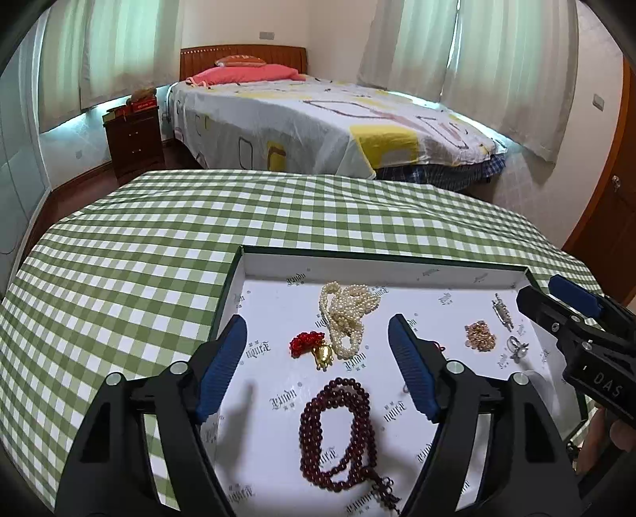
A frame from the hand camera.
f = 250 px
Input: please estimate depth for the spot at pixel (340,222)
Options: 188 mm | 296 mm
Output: 296 mm
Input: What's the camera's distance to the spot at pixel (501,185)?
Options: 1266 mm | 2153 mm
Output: 1266 mm
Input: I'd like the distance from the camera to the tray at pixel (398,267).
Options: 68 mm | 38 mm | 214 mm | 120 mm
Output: 214 mm
